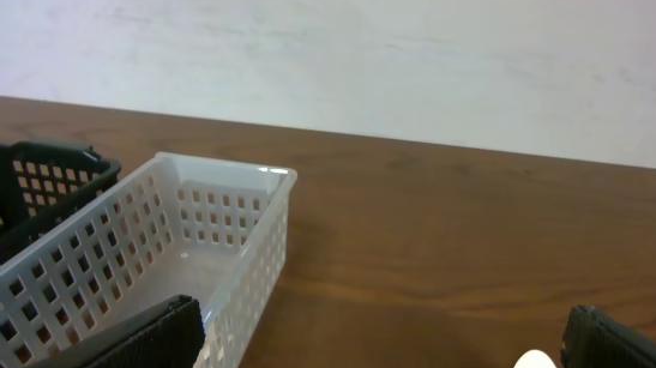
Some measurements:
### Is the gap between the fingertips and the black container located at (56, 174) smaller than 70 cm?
Yes.

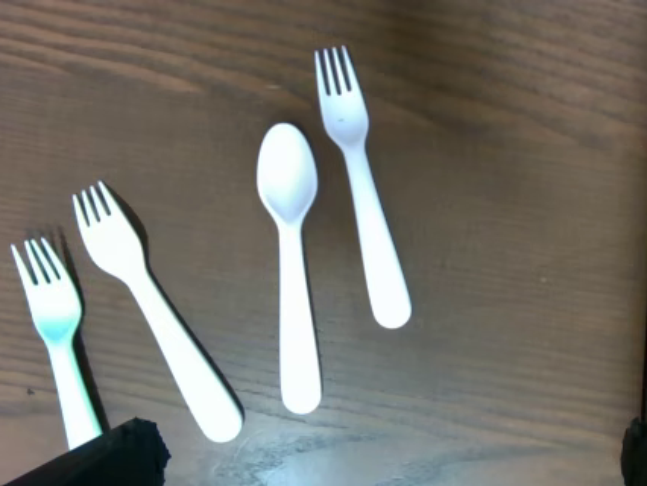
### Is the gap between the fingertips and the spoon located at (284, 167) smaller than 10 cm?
No.

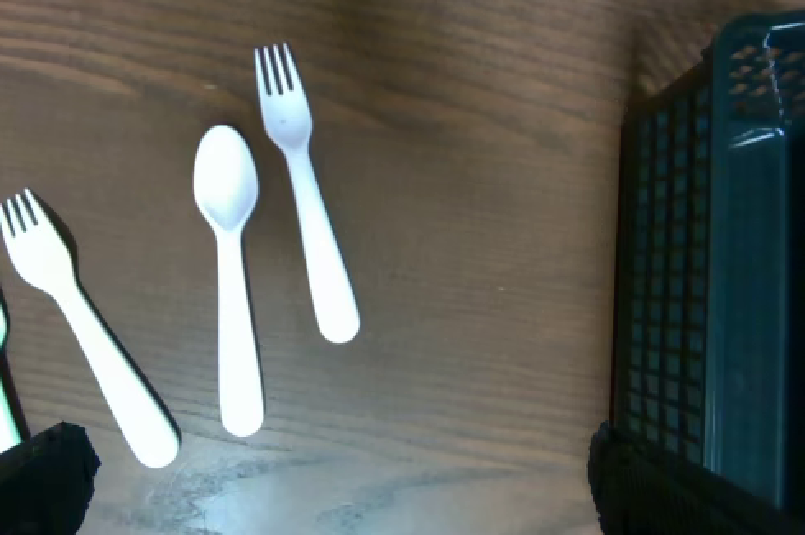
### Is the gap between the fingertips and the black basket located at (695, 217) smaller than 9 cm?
No.

